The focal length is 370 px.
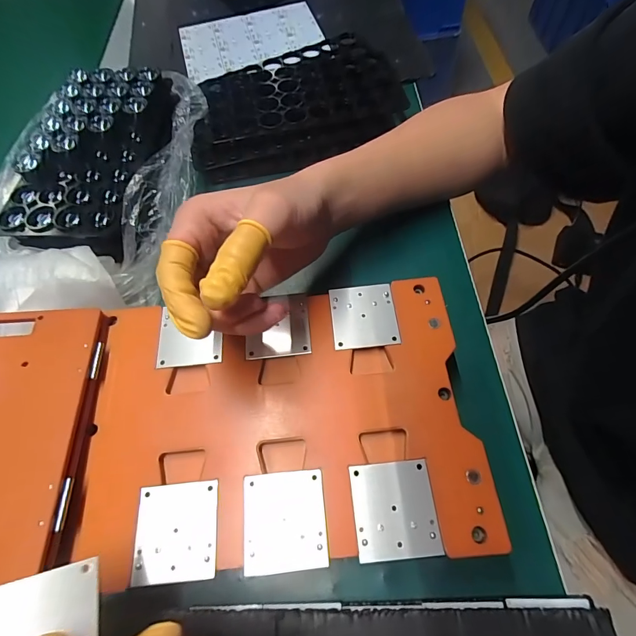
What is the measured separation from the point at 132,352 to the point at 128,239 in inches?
3.55

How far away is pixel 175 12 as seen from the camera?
740 millimetres

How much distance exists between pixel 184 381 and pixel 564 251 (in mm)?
739

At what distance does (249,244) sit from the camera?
17.8cm

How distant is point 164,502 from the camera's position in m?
0.213

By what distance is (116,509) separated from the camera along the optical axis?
21.1 cm

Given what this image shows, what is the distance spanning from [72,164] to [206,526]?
0.299 m

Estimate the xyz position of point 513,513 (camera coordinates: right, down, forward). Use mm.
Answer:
(125, 125, 238)

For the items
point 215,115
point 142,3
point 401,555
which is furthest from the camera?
point 142,3

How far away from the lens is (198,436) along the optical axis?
230 mm

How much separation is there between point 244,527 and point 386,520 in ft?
0.254

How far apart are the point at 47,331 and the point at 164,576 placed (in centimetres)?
16.7

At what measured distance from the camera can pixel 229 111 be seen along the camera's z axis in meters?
0.360

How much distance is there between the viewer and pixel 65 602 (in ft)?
0.519

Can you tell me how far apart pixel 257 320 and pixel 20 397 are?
6.01 inches

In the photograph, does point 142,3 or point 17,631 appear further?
point 142,3

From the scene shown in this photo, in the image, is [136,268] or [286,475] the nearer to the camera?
[286,475]

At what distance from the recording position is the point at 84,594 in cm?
16.2

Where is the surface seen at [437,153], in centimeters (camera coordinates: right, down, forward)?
(9.4, -12.9, 29.2)

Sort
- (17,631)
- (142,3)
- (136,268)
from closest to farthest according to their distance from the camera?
(17,631) < (136,268) < (142,3)

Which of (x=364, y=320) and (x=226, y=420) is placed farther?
(x=364, y=320)

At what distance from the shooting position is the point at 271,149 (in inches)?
13.90

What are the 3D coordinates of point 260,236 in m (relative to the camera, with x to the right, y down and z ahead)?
(-0.028, -0.039, 0.181)
